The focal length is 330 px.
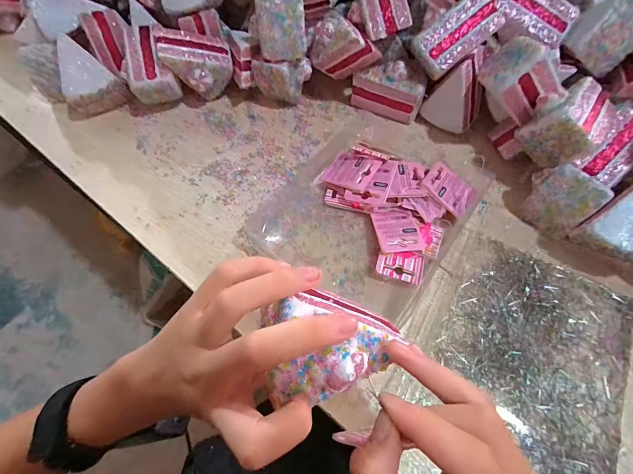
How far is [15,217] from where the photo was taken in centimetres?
129.0

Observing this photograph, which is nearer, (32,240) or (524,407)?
(524,407)

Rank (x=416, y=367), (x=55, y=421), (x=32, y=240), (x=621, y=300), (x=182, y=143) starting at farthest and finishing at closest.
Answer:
1. (x=32, y=240)
2. (x=182, y=143)
3. (x=621, y=300)
4. (x=55, y=421)
5. (x=416, y=367)

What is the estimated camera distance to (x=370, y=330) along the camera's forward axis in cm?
18.0

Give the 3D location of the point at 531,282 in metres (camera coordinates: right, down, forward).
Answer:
(0.209, 0.045, 0.321)

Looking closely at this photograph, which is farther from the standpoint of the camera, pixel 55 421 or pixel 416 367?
pixel 55 421

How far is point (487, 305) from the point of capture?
314 mm

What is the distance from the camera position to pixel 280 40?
37.4 centimetres

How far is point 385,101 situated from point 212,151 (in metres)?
0.230

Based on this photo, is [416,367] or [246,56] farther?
[246,56]

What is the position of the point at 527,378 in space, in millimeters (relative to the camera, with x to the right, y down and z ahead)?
(182, 122, 284)

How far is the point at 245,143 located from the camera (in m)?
0.418

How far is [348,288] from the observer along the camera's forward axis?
1.079 feet

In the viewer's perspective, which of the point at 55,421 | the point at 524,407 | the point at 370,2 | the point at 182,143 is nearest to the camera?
the point at 55,421

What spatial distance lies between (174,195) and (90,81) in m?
0.181

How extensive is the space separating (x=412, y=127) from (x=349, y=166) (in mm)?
129

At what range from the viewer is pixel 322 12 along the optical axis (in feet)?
1.345

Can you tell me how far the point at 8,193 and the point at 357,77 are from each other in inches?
62.10

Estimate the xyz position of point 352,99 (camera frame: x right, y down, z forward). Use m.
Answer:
(0.049, -0.185, 0.443)

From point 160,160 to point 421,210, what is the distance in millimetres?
316

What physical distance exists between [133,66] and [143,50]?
3.1 cm

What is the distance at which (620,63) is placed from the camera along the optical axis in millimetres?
351

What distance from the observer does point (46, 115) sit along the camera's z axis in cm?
44.6
